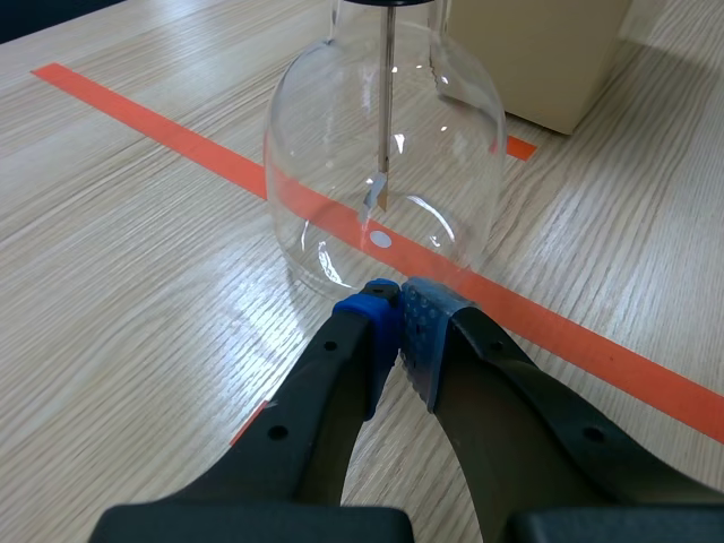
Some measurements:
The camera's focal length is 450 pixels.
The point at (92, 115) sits 28.1 centimeters from the camera.
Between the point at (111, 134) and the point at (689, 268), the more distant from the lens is the point at (111, 134).
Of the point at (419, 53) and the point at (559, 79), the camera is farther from the point at (559, 79).
